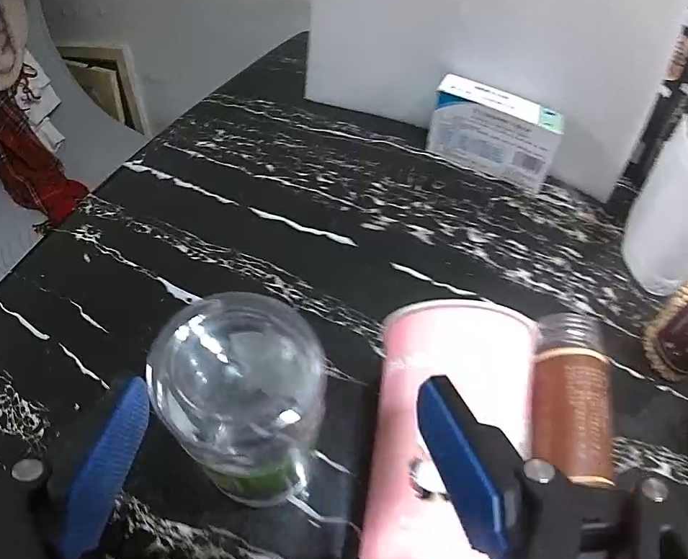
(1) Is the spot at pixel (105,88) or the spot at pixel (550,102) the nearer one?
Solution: spot at pixel (550,102)
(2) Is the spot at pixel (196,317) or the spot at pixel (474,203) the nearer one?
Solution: spot at pixel (196,317)
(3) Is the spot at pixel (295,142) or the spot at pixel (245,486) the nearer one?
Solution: spot at pixel (245,486)
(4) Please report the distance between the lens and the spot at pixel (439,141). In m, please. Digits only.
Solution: 0.411
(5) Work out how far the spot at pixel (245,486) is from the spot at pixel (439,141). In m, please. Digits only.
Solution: 0.354
